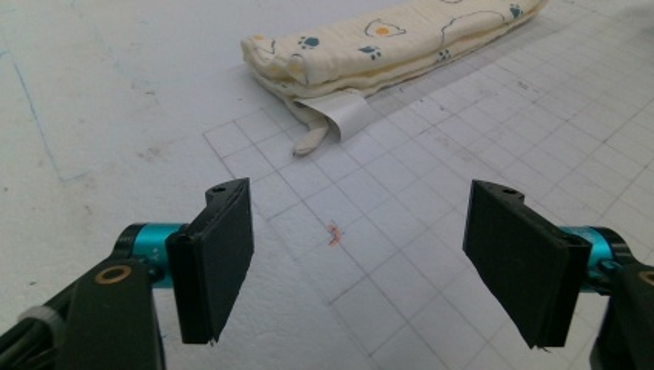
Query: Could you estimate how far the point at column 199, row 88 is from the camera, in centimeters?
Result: 21.7 centimeters
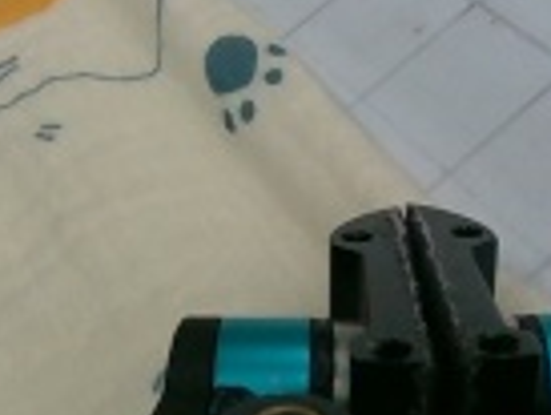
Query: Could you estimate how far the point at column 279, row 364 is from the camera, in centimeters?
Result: 7.8 centimeters
